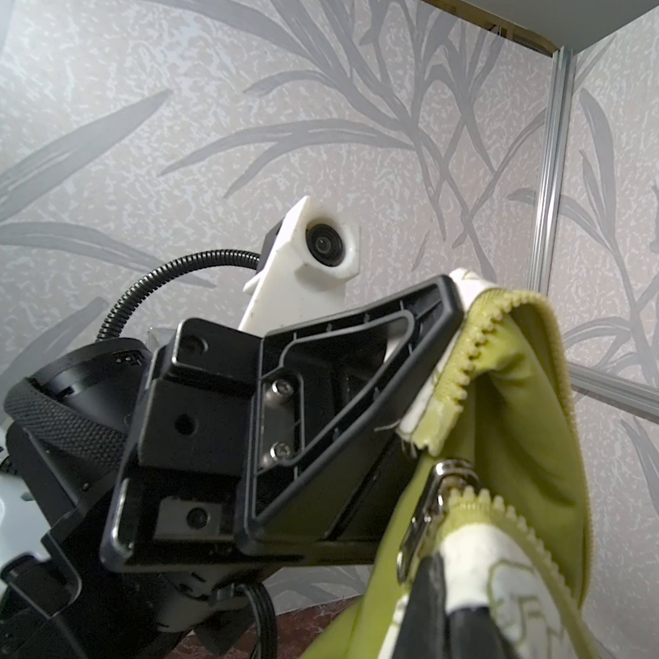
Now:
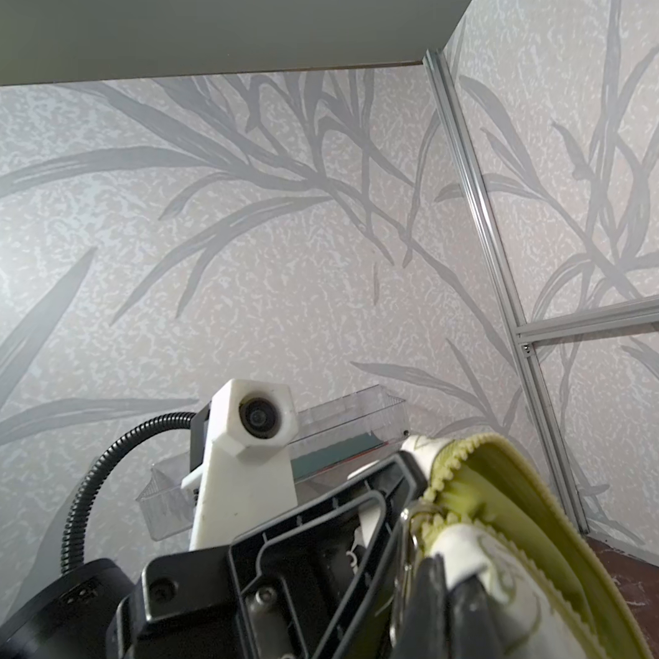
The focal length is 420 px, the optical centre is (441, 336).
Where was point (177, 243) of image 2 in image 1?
[252, 125]
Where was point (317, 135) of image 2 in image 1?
[425, 80]
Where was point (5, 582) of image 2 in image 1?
out of view
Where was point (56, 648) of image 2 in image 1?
moved
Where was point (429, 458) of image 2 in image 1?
moved
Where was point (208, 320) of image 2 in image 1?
[253, 214]
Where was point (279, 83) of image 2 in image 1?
[410, 8]
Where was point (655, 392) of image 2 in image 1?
[633, 475]
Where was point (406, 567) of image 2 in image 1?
moved
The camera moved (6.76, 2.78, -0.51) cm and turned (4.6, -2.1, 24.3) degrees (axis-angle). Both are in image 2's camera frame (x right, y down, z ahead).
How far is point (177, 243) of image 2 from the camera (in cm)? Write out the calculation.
In image 1: (252, 125)
Lens distortion: small, but non-square pixels can throw off triangulation
Depth ≈ 64.0 cm
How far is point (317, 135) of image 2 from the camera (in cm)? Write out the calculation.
In image 1: (425, 80)
Lens distortion: small, but non-square pixels can throw off triangulation
Depth ≈ 74.5 cm
